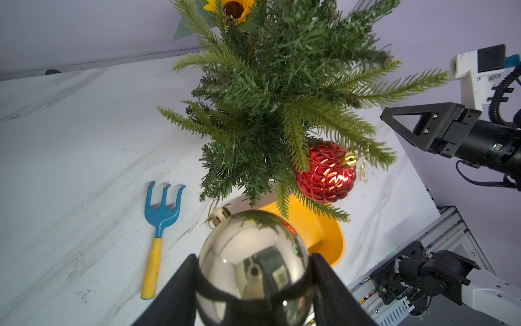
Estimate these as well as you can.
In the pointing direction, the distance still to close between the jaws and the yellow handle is 18 cm.
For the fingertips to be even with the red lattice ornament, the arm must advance 7 cm.
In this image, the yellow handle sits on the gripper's left.
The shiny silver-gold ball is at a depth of 7 cm.
